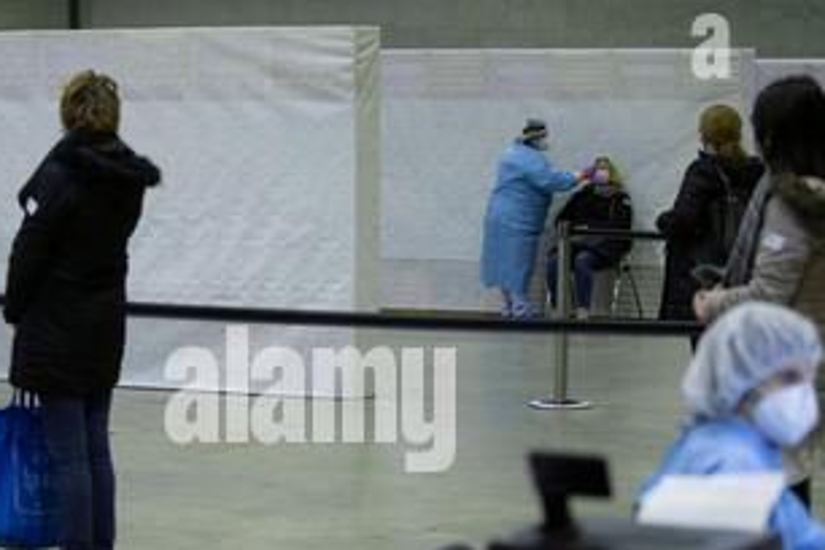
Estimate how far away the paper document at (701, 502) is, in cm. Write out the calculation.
Edge pixels: (639, 502), (777, 502)
Real span ≈ 22.5 cm
Apparent span = 777 - 639 = 138 px
Focal length ≈ 3660 px
Distance from the camera = focal length * real span / apparent span = 3660 * 22.5 / 138 = 596.7 cm
